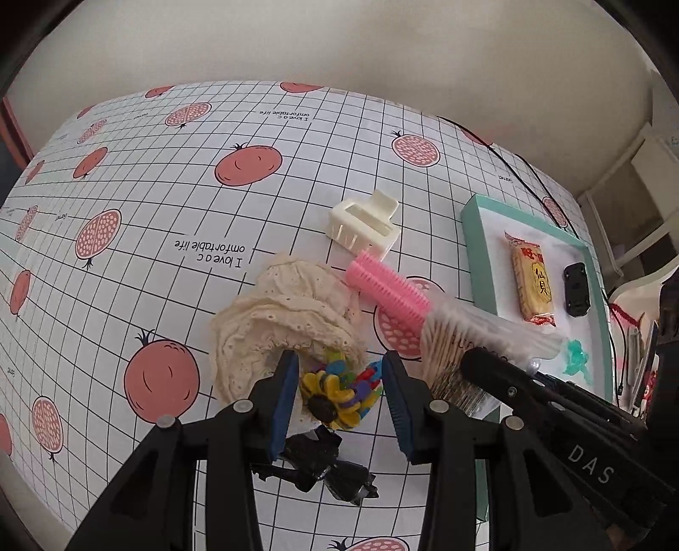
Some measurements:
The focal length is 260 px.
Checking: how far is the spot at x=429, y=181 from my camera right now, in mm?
259 millimeters
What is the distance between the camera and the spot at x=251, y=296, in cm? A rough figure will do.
15 centimeters
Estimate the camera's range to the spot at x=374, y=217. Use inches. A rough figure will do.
8 inches
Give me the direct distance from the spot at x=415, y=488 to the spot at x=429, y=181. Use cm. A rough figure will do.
29 centimeters
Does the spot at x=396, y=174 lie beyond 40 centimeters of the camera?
no
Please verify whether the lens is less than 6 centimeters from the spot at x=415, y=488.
no
